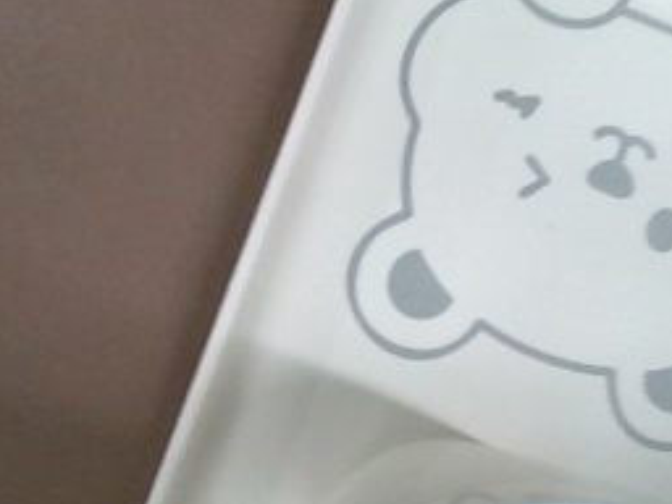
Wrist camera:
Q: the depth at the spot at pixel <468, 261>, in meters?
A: 0.221 m.
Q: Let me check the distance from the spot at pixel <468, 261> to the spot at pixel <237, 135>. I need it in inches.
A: 2.2 in.
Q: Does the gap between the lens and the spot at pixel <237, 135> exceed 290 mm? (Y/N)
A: N.
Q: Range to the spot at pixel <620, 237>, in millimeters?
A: 224 mm.
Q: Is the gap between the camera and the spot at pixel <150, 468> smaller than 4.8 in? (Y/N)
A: N.
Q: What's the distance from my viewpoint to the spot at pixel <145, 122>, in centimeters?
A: 21.6 cm.
